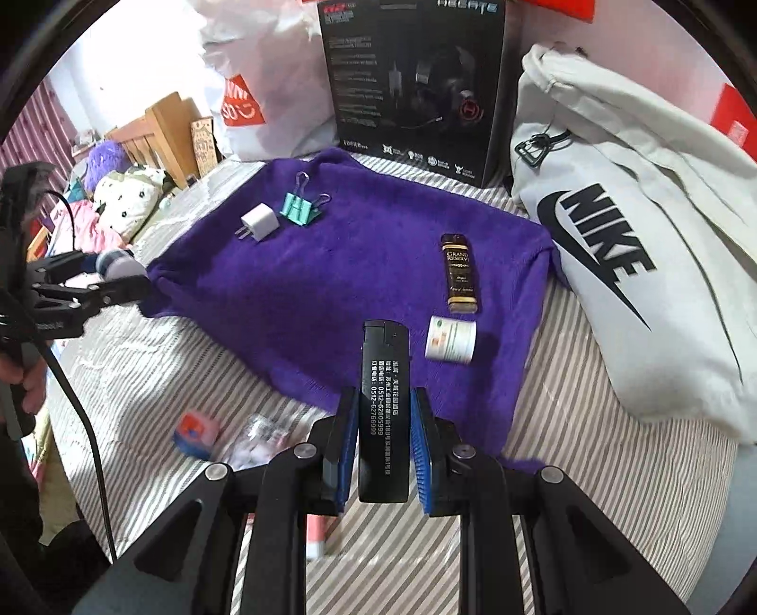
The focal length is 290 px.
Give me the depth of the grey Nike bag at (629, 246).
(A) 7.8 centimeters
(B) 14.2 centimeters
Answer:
B
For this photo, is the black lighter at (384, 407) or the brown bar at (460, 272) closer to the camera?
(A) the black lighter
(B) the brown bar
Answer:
A
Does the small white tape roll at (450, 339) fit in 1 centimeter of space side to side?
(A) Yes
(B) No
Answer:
B
